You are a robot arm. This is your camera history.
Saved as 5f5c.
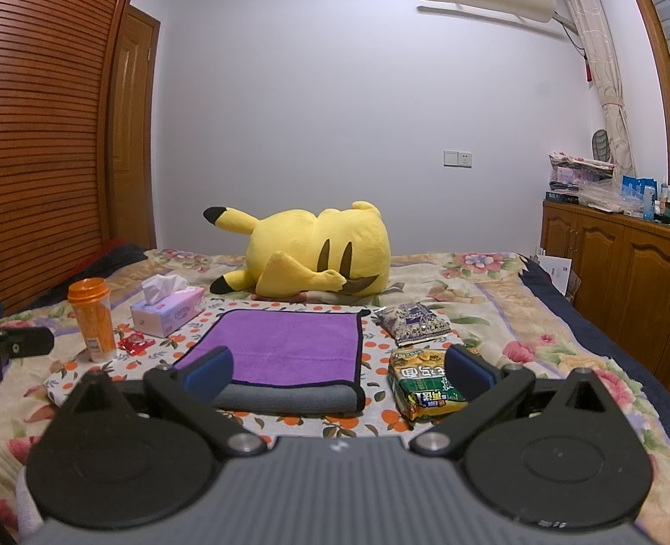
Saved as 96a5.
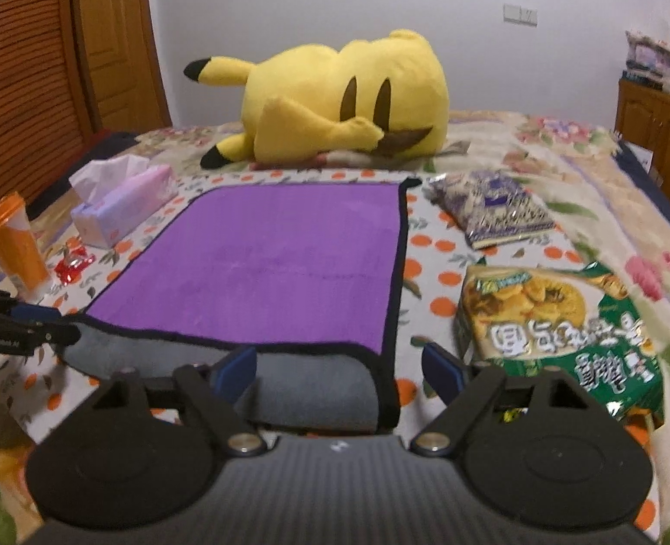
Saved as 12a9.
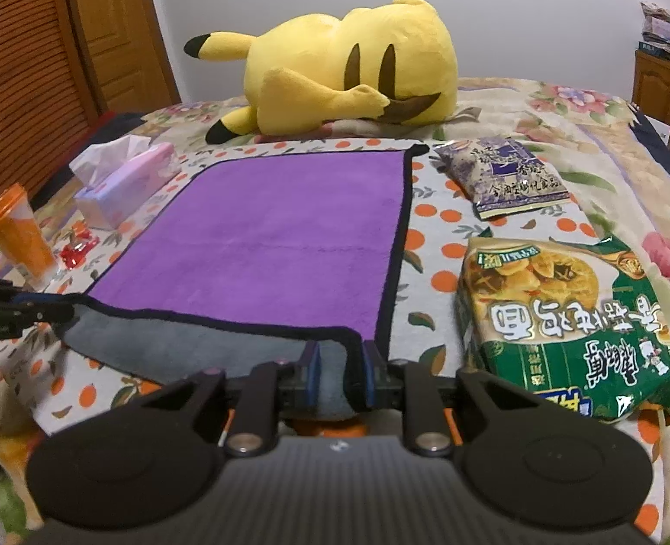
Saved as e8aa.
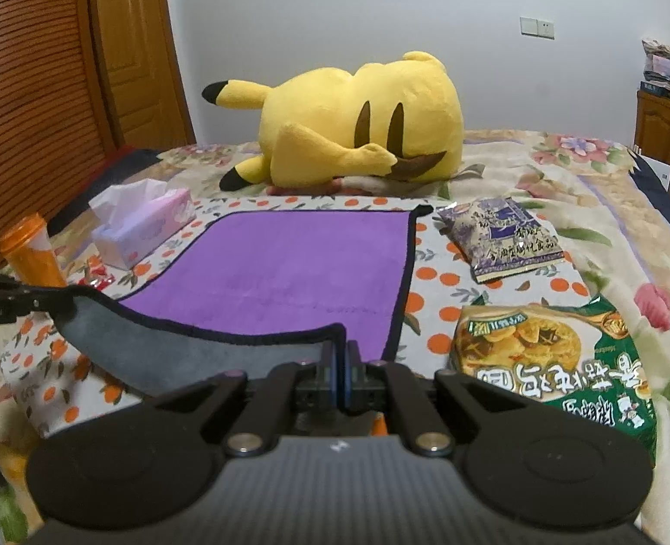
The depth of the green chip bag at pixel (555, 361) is 0.5 feet.
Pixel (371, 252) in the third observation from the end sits 1.0 feet from the camera.
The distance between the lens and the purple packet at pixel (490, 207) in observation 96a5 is 1.0 feet.
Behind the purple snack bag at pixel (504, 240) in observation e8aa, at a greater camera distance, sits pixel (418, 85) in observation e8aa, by 0.5 feet.
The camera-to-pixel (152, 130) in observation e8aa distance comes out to 4.9 feet.
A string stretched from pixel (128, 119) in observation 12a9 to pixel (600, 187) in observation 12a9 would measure 3.8 feet.
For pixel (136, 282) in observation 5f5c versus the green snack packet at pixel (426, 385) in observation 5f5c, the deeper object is pixel (136, 282) in observation 5f5c.
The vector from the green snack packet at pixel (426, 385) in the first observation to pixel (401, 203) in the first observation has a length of 5.2 feet.
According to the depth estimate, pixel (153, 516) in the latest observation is 0.1 feet from the camera.
